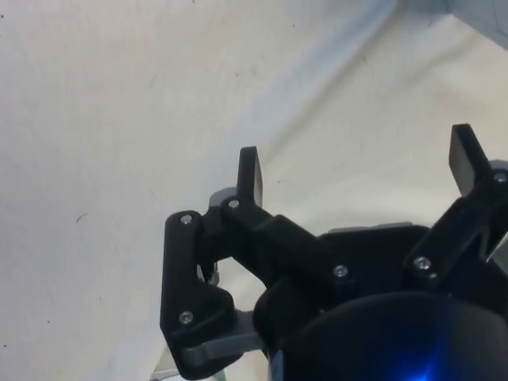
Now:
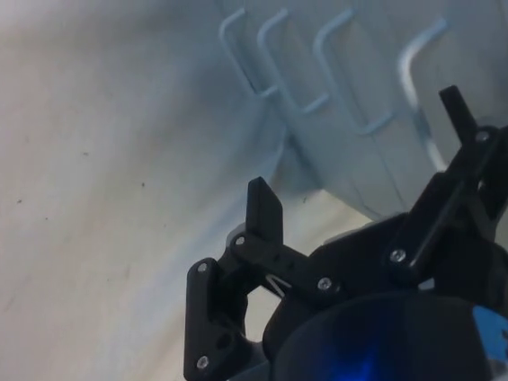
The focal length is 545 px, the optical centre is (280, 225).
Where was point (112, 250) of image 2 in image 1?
[244, 45]
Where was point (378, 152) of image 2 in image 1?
out of view
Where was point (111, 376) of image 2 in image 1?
[226, 165]
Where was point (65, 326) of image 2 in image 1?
[194, 111]
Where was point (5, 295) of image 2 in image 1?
[149, 71]
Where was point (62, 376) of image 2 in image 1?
[186, 157]
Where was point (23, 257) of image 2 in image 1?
[168, 37]
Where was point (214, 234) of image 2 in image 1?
[337, 45]
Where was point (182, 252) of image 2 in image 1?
[305, 58]
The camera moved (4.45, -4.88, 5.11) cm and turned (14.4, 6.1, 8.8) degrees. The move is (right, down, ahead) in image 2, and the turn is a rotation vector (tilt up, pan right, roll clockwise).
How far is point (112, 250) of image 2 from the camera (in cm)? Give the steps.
Same point in image 1: (244, 45)
Lens distortion: small
Corrected for the turn = (244, 45) rotated by (-14.4, -6.1, -8.8) degrees = (172, 198)
Parallax in x = 172 - 112 = 60 px
Pixels from centre = 172 - 280 = -108 px
Depth = (focal length * move right - pixels from centre * move ahead) / parallax = (545 * 4.45 - (-108) * 5.11) / 60 = (2425.25 - (-551.88)) / 60 = 2977.13 / 60 = 49.6 cm
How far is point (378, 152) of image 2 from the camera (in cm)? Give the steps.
Same point in image 1: out of view, so can't triangulate
Depth by eye ~ 37.5 cm
